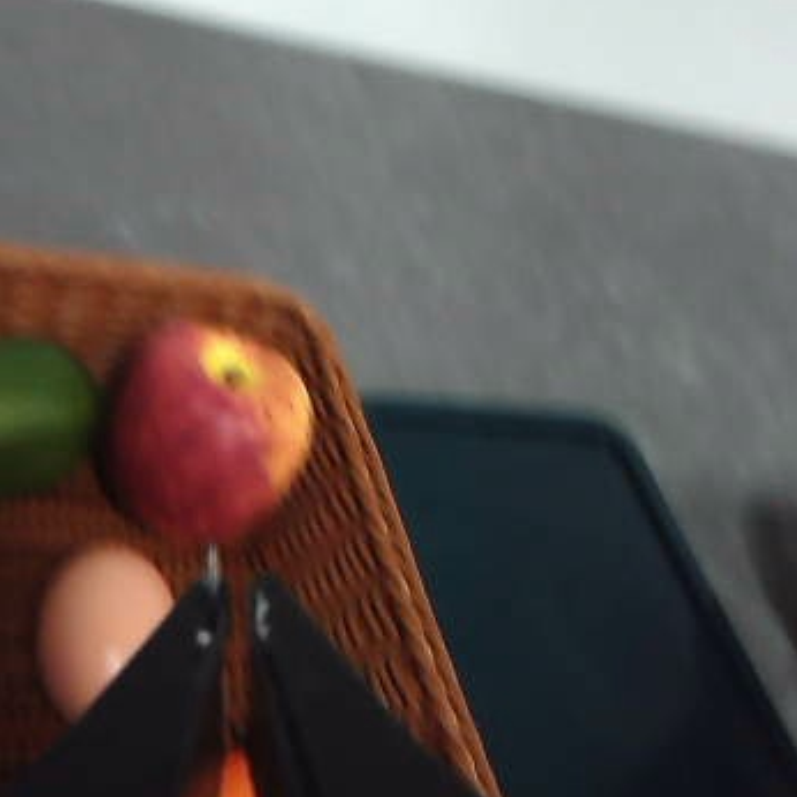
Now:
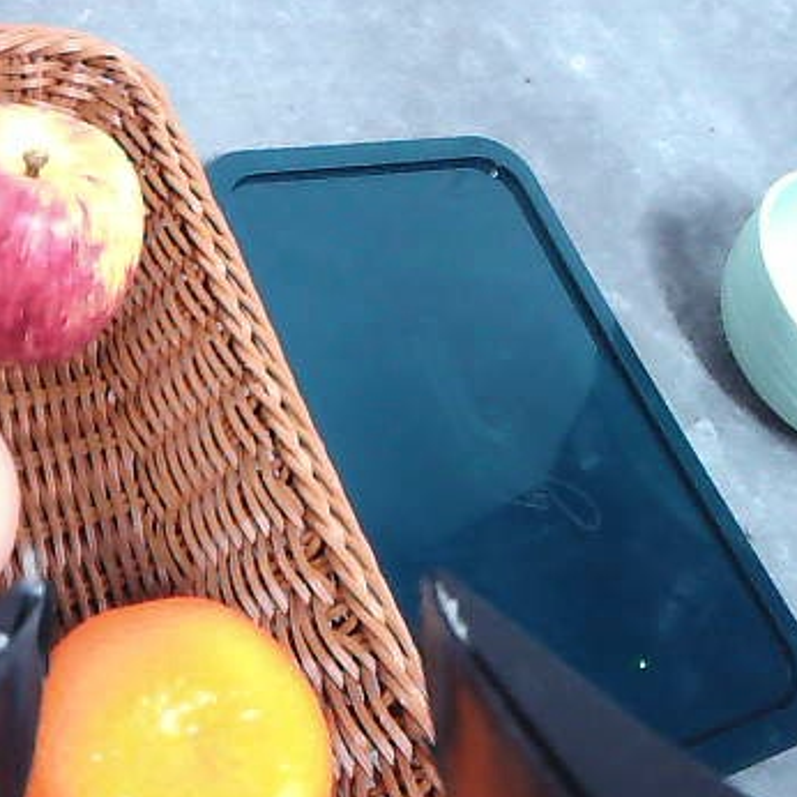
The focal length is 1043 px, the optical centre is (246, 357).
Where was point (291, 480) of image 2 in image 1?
[414, 668]
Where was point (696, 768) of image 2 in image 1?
on the gripper
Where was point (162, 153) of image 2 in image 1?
[328, 385]
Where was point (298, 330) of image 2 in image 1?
[428, 553]
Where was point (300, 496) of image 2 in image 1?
[421, 683]
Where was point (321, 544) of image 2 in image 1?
[437, 728]
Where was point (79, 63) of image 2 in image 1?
[269, 307]
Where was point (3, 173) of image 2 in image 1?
[207, 380]
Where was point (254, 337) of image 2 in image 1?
[392, 543]
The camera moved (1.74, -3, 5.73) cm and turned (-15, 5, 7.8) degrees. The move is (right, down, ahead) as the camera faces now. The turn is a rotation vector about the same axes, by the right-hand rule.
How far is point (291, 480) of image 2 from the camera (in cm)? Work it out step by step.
Same point in image 1: (414, 668)
Lens distortion: small
Corrected for the turn = (414, 668) rotated by (15, -5, -7.8) degrees = (337, 367)
Disparity in y = 367 - 480 = -113 px
Pixels from centre = 367 - 357 = 10 px
Depth = (focal length * move down - pixels from centre * move ahead) / disparity = (1043 * (-3) - 10 * 5.73) / (-113) = (-3129 - 57.3) / (-113) = -3186.3 / (-113) = 28.2 cm
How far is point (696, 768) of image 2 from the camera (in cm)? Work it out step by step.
Same point in image 1: it moves with the camera, so can't triangulate
Estimated depth ~ 8.4 cm
